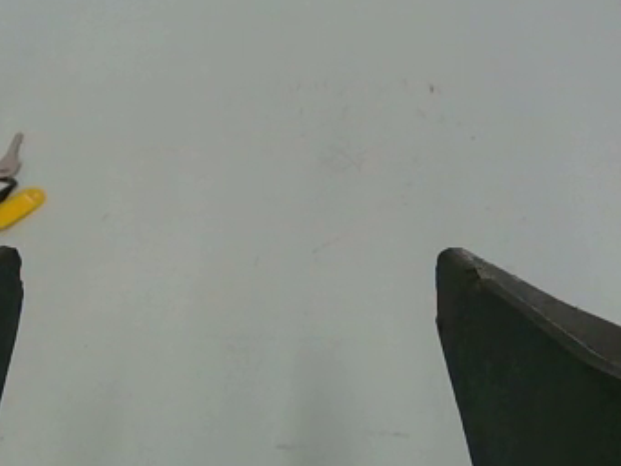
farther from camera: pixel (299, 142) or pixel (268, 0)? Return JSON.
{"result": "pixel (268, 0)"}
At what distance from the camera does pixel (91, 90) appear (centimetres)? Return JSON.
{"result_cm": 58.8}
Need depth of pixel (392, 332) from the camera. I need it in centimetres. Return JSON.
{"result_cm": 44.2}
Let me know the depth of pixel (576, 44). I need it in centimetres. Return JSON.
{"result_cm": 59.8}
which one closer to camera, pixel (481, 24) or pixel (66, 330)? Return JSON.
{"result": "pixel (66, 330)"}
